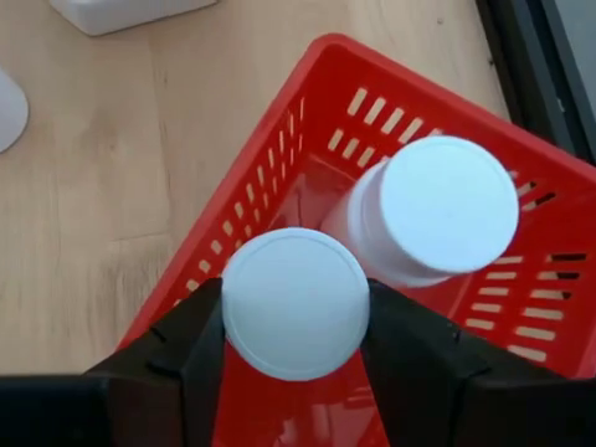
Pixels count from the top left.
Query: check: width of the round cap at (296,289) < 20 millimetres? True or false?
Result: false
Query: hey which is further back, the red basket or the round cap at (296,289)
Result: the red basket
